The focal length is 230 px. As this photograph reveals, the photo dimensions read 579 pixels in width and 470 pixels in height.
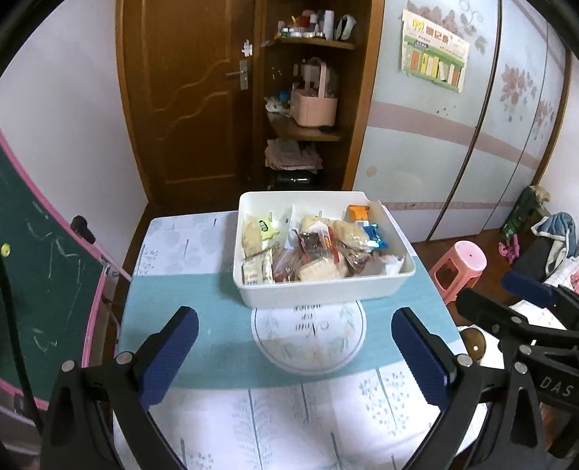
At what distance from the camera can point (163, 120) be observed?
1213mm

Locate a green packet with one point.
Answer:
(265, 229)

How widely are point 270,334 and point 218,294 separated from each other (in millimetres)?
127

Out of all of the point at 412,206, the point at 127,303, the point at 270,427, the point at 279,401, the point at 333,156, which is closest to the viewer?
the point at 270,427

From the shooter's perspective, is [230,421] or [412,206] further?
[412,206]

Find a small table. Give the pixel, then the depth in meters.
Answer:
[202, 297], 0.409 meters

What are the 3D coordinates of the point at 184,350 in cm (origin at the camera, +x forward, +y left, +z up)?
(8.8, 4.7, -5.1)

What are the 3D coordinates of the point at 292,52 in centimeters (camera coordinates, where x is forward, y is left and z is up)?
(105.2, -1.3, 106.2)

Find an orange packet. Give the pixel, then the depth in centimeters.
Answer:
[358,213], 53.9 centimeters

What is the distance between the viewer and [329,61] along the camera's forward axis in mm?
869

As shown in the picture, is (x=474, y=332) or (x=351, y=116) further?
(x=351, y=116)

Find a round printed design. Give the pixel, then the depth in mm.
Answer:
(309, 339), 363 mm

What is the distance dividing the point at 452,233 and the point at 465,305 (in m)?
1.859

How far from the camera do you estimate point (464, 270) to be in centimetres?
98.7

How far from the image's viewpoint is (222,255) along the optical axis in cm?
48.6

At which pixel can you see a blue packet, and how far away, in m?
(374, 232), 0.485 m

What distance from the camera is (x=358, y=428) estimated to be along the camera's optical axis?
24.9 centimetres

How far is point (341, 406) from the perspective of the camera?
0.912ft

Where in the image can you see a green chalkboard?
(27, 251)

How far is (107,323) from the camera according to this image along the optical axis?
85.9cm

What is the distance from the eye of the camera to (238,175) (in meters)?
1.621

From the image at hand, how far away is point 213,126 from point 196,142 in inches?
6.29

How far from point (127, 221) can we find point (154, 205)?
376mm
